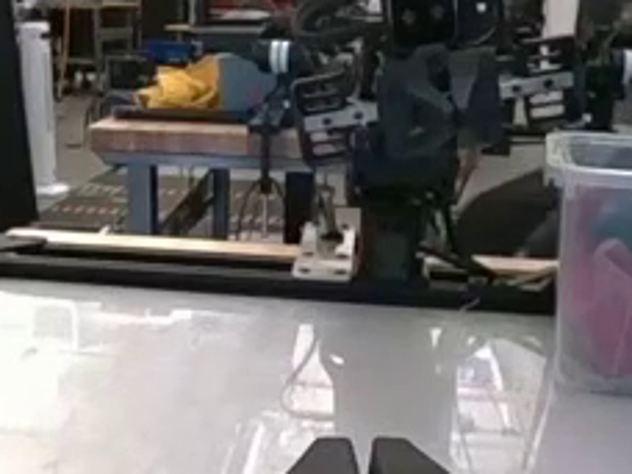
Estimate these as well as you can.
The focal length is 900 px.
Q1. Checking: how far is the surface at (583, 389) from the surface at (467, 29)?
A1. 25.0cm

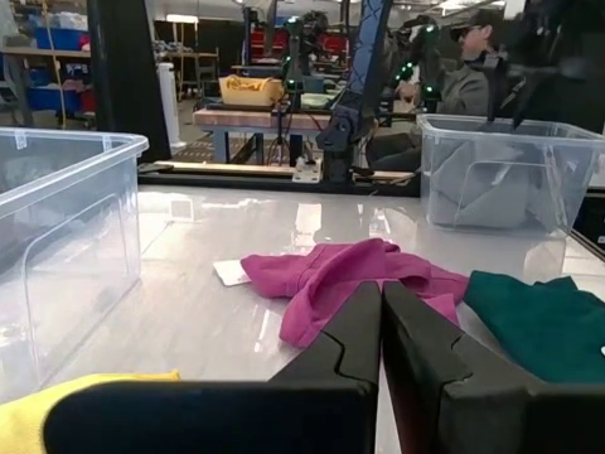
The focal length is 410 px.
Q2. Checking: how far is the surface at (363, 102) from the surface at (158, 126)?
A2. 320.9cm

